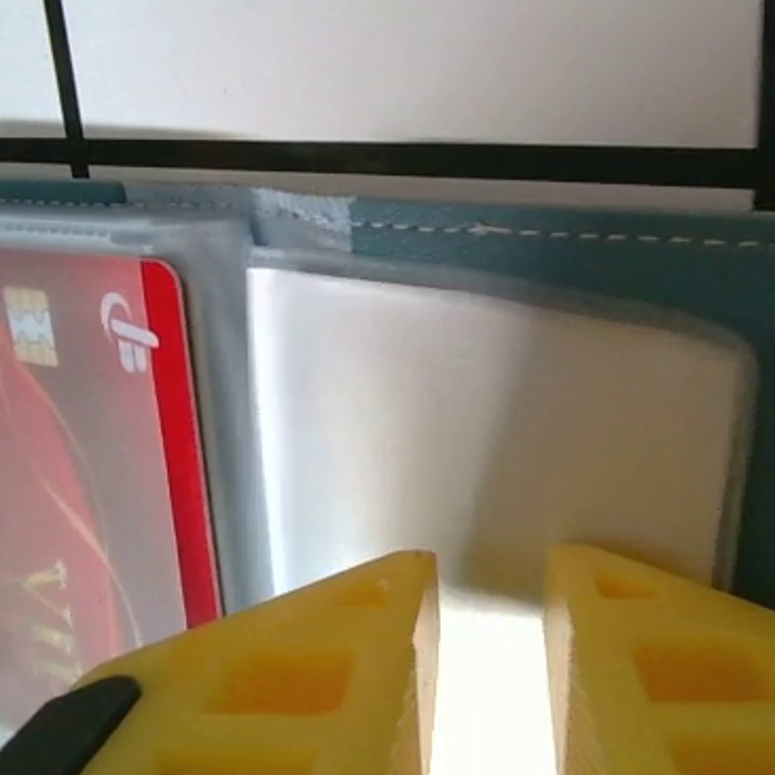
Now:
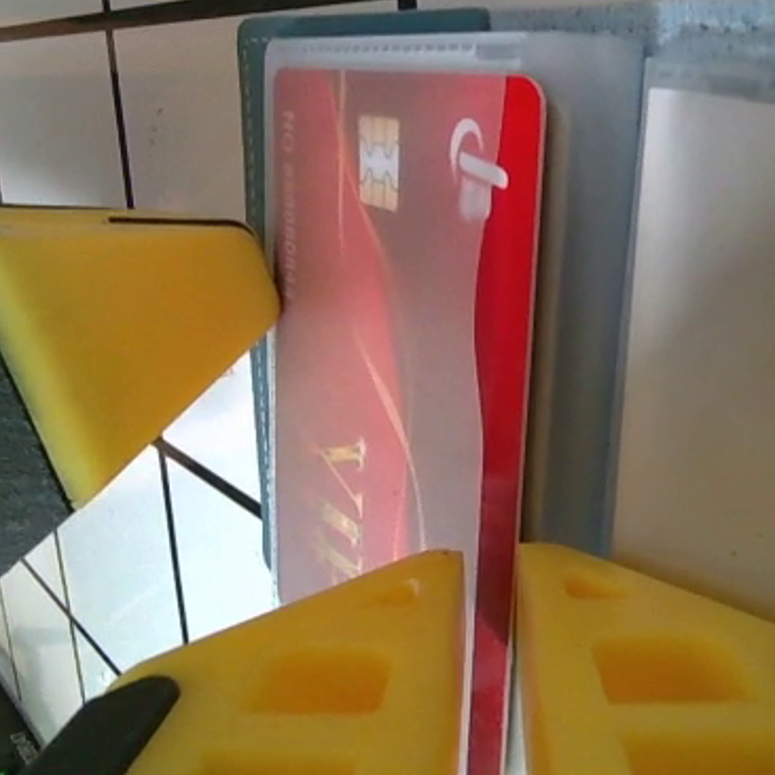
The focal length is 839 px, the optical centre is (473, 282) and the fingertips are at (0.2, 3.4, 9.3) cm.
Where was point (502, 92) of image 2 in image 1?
[139, 272]
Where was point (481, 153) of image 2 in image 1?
[131, 320]
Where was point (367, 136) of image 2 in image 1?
[14, 304]
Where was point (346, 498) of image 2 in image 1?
[52, 615]
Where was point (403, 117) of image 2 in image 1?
[48, 289]
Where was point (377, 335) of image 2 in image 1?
[59, 471]
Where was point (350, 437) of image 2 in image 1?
[47, 562]
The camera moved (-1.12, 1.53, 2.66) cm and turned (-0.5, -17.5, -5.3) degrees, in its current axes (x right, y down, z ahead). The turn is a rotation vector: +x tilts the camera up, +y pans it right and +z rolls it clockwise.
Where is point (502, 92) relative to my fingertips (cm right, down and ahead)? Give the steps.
In image 1: (139, 272)
Lens distortion: small
Corrected for the turn = (139, 272) rotated by (0.5, 17.5, 5.3) degrees = (413, 248)
Disparity in y = 248 - 92 = 156 px
Pixels from centre = 248 - 282 = -34 px
Depth = (focal length * move down - pixels from centre * move ahead) / disparity = (839 * 1.53 - (-34) * 2.66) / 156 = (1283.67 - (-90.44)) / 156 = 1374.11 / 156 = 8.8 cm
Right of the camera = (x - centre x) * depth / focal length = (502 - 473) * 8.8 / 839 = 0.3 cm
Down from the camera = (y - centre y) * depth / focal length = (92 - 282) * 8.8 / 839 = -2.0 cm
Offset = (right, down, depth) - fingertips = (0.3, -2.0, 8.8) - (0.2, 3.4, 9.3) = (0.1, -5.4, -0.5) cm
Would the fingertips close on that exact spot? no
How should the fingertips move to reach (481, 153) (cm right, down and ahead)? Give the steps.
In image 1: (131, 320)
Lens distortion: small
Corrected for the turn = (131, 320) rotated by (0.5, 17.5, 5.3) degrees = (403, 292)
Disparity in y = 292 - 153 = 139 px
Pixels from centre = 292 - 282 = 10 px
Depth = (focal length * move down - pixels from centre * move ahead) / disparity = (839 * 1.53 - 10 * 2.66) / 139 = (1283.67 - 26.6) / 139 = 1257.07 / 139 = 9.0 cm
Right of the camera = (x - centre x) * depth / focal length = (481 - 473) * 9.0 / 839 = 0.1 cm
Down from the camera = (y - centre y) * depth / focal length = (153 - 282) * 9.0 / 839 = -1.4 cm
Offset = (right, down, depth) - fingertips = (0.1, -1.4, 9.0) - (0.2, 3.4, 9.3) = (-0.1, -4.8, -0.3) cm
Would the fingertips close on that exact spot? no
